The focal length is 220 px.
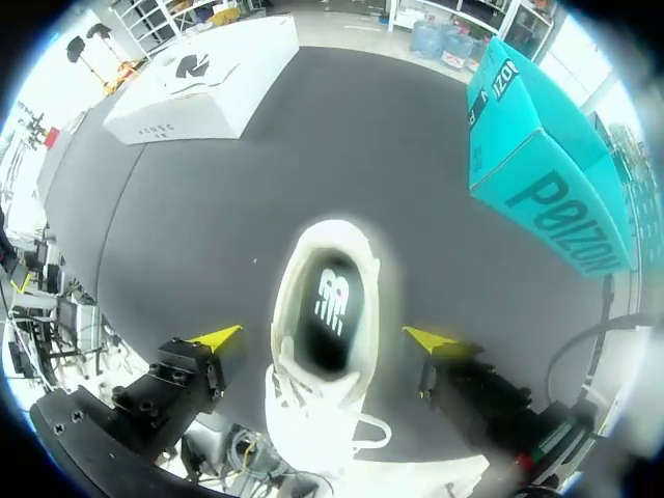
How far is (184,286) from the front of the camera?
253mm

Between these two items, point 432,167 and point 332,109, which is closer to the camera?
point 432,167

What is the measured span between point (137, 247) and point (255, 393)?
30.0 centimetres

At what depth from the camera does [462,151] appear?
0.26m

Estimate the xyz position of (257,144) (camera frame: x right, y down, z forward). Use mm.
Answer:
(-97, -154, 280)

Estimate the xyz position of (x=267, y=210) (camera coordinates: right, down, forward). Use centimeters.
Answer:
(-7.2, -5.1, 26.1)

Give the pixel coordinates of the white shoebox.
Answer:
(206, 78)

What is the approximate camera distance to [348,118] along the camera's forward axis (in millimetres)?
278

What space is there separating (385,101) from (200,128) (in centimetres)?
29.6

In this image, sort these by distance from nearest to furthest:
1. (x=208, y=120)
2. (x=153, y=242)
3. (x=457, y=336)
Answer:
(x=457, y=336)
(x=208, y=120)
(x=153, y=242)

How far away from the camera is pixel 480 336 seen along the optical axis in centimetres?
21.7

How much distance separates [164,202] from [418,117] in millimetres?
425

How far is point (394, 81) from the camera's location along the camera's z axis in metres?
0.29

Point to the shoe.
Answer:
(327, 322)

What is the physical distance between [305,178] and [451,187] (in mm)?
196

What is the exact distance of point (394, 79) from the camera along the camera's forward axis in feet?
0.96

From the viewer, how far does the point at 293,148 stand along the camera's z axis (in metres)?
0.27

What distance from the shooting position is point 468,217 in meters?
0.24
